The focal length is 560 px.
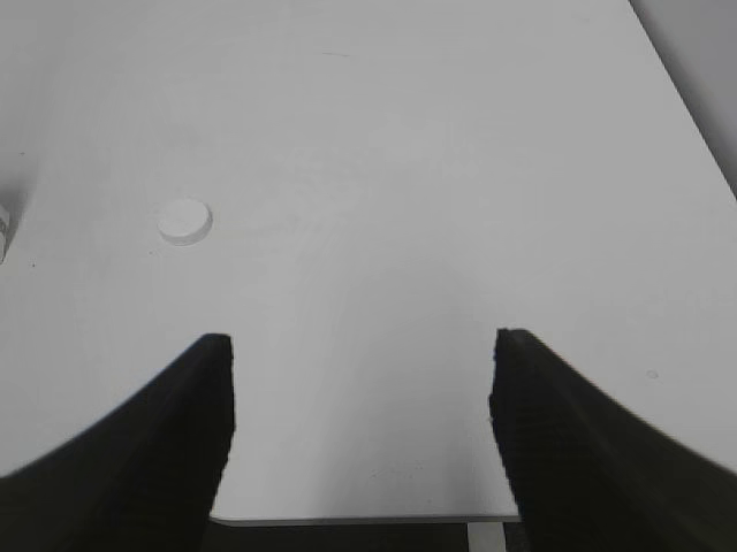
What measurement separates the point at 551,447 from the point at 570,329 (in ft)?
1.06

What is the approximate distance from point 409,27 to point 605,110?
8.66 inches

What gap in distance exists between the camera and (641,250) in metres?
0.43

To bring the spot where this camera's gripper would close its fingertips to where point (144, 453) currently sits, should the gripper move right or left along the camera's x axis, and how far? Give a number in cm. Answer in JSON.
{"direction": "left", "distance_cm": 2.9}

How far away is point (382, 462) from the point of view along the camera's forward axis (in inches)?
13.35

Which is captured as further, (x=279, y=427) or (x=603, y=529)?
(x=279, y=427)

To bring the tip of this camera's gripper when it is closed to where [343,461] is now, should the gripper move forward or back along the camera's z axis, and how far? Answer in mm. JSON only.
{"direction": "forward", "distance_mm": 218}

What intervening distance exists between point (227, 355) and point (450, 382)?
0.28 metres

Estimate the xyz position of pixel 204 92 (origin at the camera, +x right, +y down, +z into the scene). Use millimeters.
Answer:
(-156, -153, 533)

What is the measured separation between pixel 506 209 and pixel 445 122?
0.11 meters

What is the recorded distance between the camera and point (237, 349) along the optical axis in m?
0.38

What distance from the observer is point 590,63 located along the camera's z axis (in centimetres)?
57.0

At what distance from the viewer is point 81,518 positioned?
0.06 meters

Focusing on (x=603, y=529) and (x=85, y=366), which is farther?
(x=85, y=366)

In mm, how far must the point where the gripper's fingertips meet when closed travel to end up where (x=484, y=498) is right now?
247

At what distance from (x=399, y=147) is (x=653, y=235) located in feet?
0.71

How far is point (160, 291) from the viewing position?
1.330 feet

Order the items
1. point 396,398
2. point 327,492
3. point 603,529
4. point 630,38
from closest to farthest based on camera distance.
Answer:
point 603,529 < point 327,492 < point 396,398 < point 630,38

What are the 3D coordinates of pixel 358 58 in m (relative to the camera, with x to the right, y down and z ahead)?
(-0.013, -0.198, 0.569)

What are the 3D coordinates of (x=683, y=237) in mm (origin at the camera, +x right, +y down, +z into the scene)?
(243, -14, 444)

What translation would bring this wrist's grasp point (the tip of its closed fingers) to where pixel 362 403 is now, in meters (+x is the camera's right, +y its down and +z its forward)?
(-0.005, 0.069, 0.239)

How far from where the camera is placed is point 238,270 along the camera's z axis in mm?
416

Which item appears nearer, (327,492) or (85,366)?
(327,492)

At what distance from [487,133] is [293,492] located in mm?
340

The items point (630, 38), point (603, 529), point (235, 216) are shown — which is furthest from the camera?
point (630, 38)

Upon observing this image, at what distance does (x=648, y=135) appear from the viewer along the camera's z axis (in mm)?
511

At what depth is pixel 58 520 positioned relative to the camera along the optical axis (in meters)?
0.06
